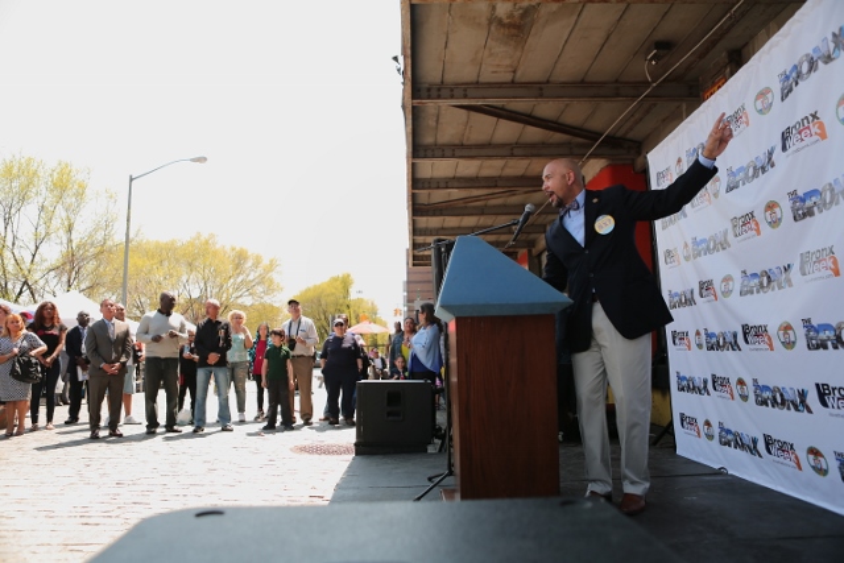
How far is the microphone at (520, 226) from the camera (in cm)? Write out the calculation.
Edge pixels: (531, 203), (509, 247)
Actual size parallel to the image plane ≈ 30.5 cm
Apparent size = √((531 - 509)² + (247 - 203)²) = 49 px
Focal length ≈ 600 px
Distance = focal length · actual size / apparent size = 600 · 30.5 / 49 = 373.5 cm
